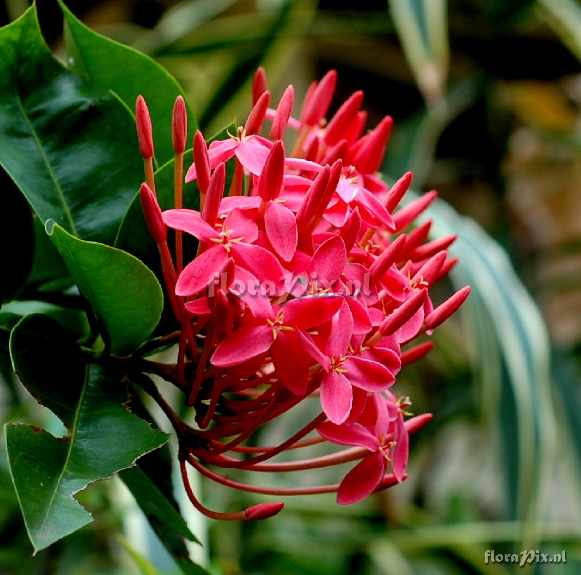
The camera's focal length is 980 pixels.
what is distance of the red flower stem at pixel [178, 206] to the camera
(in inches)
10.0 inches

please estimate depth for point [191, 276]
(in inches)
9.3 inches

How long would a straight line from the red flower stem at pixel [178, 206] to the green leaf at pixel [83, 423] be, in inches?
2.4 inches

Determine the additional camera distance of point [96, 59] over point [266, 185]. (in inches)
1.8 inches

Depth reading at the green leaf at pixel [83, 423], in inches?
9.6 inches

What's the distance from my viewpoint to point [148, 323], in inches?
10.0 inches

